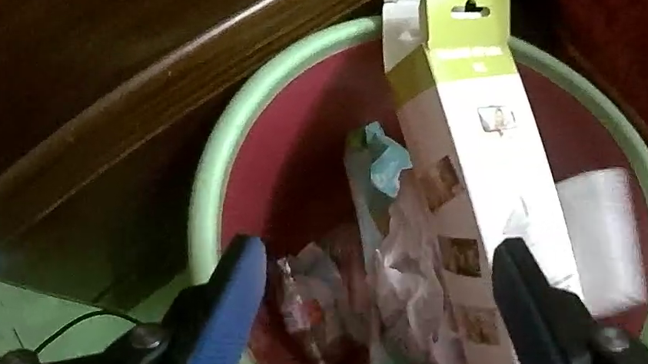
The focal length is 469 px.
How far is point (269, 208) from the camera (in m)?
0.282
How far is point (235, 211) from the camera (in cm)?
24.2
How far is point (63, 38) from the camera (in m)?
0.136
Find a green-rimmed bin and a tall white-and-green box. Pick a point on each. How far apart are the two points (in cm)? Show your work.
Green-rimmed bin: pixel (211, 152), depth ≈ 21.1 cm
Tall white-and-green box: pixel (473, 183), depth ≈ 20.8 cm
Offset in the image plane ≈ 12.2 cm
Depth offset = 21.1 - 20.8 = 0.3 cm
Straight-line distance = √(offset in the image plane² + depth offset²) = √(12.2² + 0.3²) = 12.2 cm
